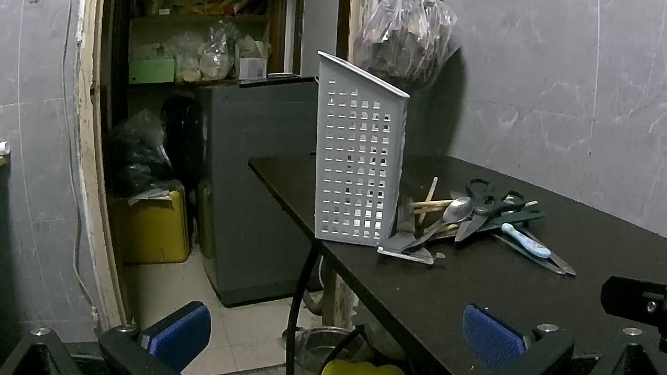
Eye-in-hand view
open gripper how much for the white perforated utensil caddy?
3.0in

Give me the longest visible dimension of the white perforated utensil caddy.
6.1in

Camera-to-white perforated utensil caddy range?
12.8in

